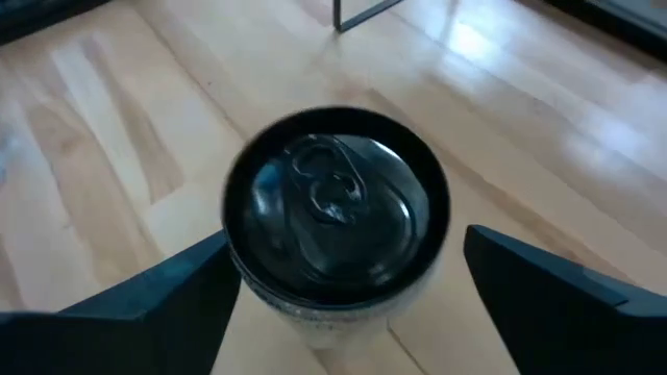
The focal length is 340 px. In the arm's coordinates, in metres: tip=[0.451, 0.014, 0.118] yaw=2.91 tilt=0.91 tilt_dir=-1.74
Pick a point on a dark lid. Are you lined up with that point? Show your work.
Dark lid: pixel (337, 209)
Spot straight below the gripper: (364, 244)
Gap right in the image: about -0.007 m
Gap up in the image: about -0.006 m, after correcting for the viewing angle (in raw pixels, the point is above the landing spot)
Image right, in the arm's axes = (cos(yaw), sin(yaw)) = (cos(2.91), sin(2.91)) = (-0.973, 0.230)
Image up, in the arm's axes = (-sin(yaw), cos(yaw)) = (-0.230, -0.973)
Move = gap right * image right + gap up * image up = -0.007 * (-0.973, 0.230) + (-0.006) * (-0.230, -0.973) = (0.008, 0.004) m
New position = tip + move = (0.451, 0.014) + (0.008, 0.004) = (0.459, 0.018) m
Distance to move = sqrt(0.008^2 + 0.004^2) = 0.009 m
Lined up (within 0.02 m)? 0.009 < 0.02, so yes
